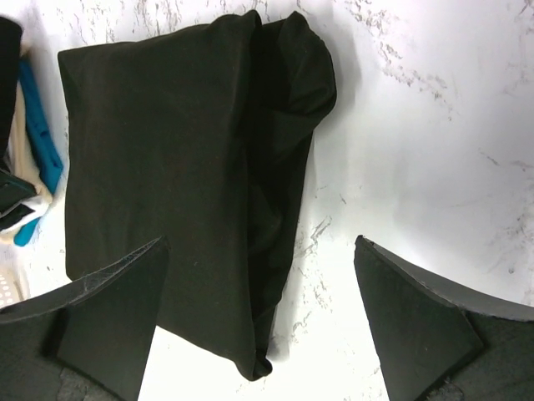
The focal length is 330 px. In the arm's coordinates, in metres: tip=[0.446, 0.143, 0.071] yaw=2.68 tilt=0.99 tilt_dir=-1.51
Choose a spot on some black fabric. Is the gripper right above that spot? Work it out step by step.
Black fabric: pixel (193, 120)
Spot straight below the gripper: (318, 231)
Error right in the picture ≈ -0.055 m
Error up in the picture ≈ 0.064 m
Picture right, in the arm's axes = (cos(yaw), sin(yaw)) = (cos(2.68), sin(2.68)) = (-0.895, 0.445)
Picture up, in the arm's axes = (-sin(yaw), cos(yaw)) = (-0.445, -0.895)
Move = error right × picture right + error up × picture up = -0.055 × (-0.895, 0.445) + 0.064 × (-0.445, -0.895) = (0.021, -0.082) m
Goal = tip + move = (0.446, 0.143) + (0.021, -0.082) = (0.467, 0.061) m
Distance to move = √(0.021² + (-0.082)²) = 0.085 m
Lined up (within 0.02 m)? 0.085 ≥ 0.02, so no
